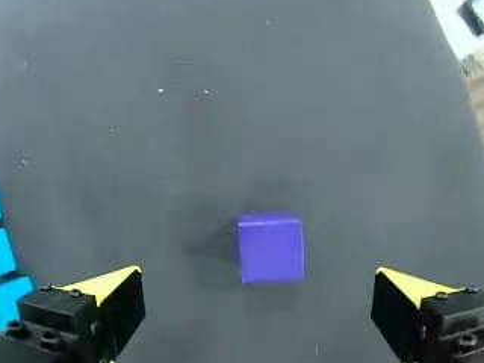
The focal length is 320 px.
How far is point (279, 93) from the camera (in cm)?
17.9
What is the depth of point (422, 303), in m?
0.072
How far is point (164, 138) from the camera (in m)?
0.174
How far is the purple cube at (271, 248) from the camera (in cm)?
15.0
